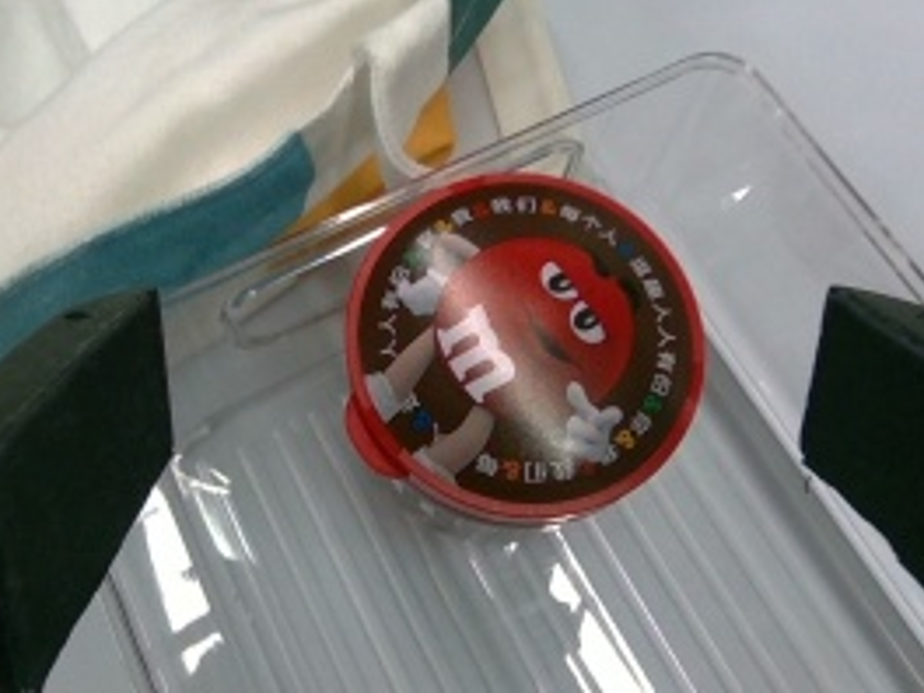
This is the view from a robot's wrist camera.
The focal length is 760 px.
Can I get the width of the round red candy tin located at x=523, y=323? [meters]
0.062 meters
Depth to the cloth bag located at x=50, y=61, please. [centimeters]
23.6 centimeters
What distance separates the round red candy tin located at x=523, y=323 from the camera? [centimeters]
13.3 centimeters
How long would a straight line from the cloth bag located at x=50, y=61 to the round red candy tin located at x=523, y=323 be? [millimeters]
184 millimeters
